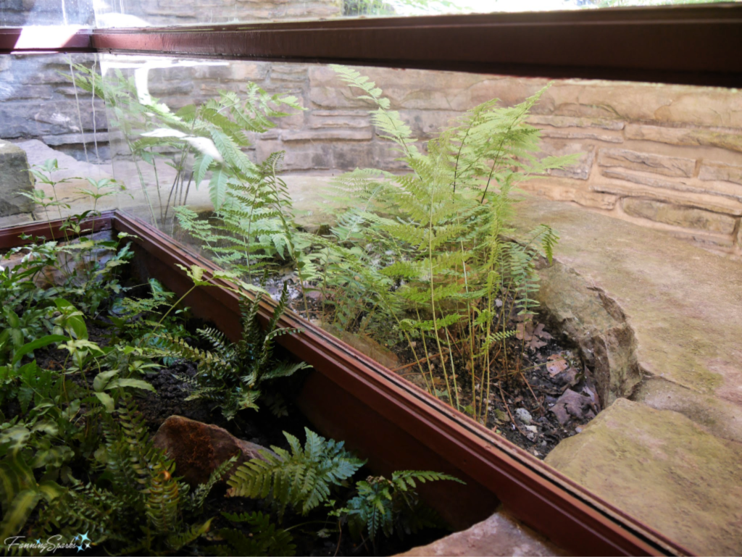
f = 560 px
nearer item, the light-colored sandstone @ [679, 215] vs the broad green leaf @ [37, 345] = broad green leaf
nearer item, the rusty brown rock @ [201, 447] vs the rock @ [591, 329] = rusty brown rock
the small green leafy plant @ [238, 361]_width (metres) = 0.28
